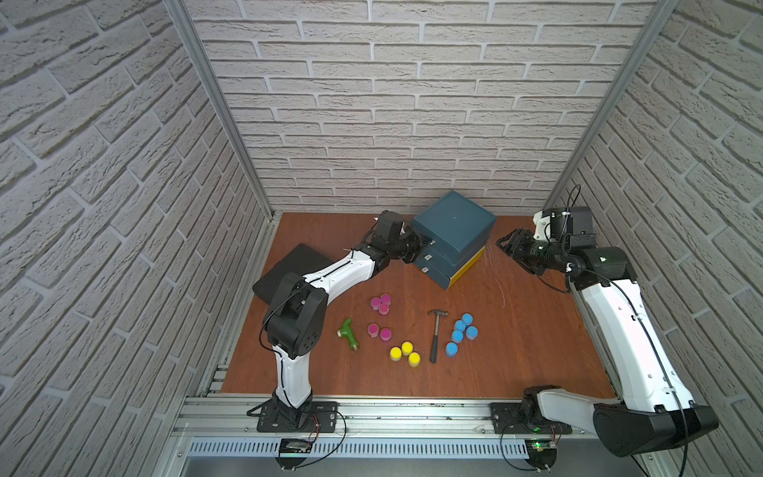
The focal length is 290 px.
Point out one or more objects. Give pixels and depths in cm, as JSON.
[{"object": "black tool case", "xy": [285, 264], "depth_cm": 101.3}, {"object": "steel claw hammer", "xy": [438, 313], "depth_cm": 93.4}, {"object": "green toy drill", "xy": [346, 331], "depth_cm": 88.8}]
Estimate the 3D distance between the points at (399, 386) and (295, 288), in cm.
47.8
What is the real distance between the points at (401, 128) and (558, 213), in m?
0.614
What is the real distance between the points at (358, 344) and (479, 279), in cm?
47.8
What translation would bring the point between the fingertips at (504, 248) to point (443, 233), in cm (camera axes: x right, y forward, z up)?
-12.9, 13.7, 4.1
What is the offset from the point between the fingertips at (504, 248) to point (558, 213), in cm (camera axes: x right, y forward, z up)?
2.7, -19.2, 7.0
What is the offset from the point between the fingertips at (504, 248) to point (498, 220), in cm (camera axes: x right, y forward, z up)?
5.8, 19.5, 8.5
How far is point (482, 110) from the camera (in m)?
0.924
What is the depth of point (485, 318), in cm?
94.0
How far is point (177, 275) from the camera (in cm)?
73.1
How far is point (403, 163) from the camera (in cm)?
108.6
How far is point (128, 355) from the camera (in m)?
0.600
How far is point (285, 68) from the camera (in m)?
0.831
